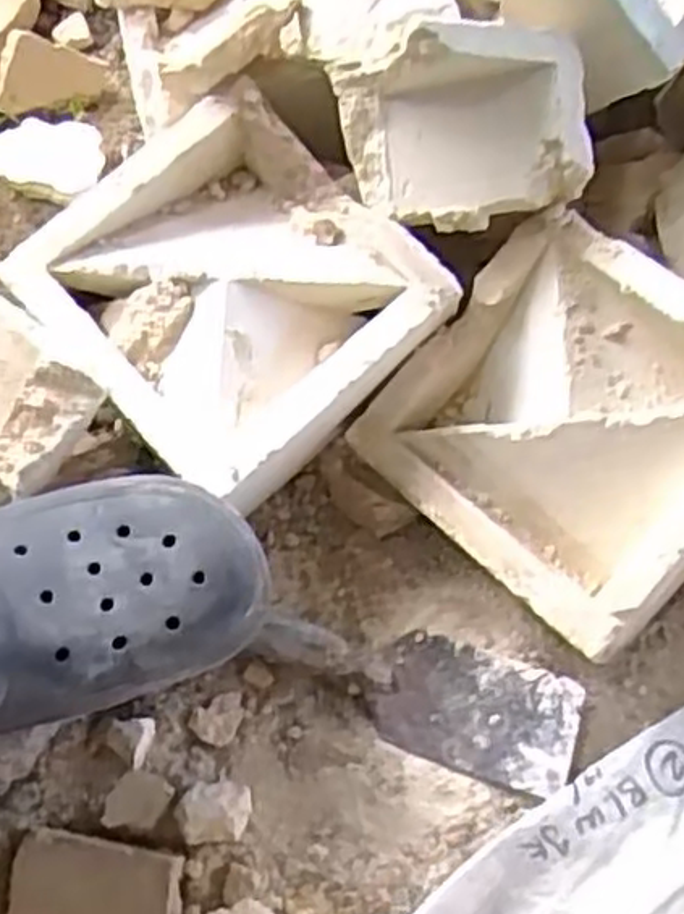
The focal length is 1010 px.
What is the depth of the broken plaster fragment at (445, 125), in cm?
58.8
